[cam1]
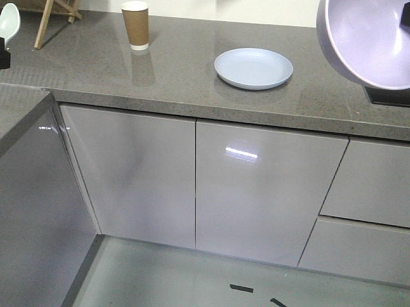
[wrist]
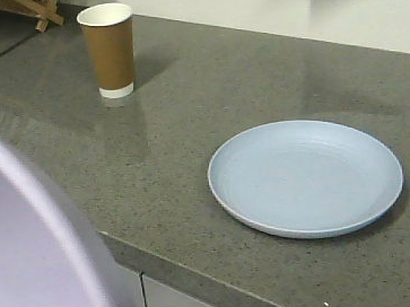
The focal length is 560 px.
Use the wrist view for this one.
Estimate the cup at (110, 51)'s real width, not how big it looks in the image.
Approximately 7.3 centimeters.
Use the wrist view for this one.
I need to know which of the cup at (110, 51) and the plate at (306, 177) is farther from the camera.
The cup.
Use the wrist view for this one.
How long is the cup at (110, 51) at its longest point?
Approximately 15.2 centimeters.
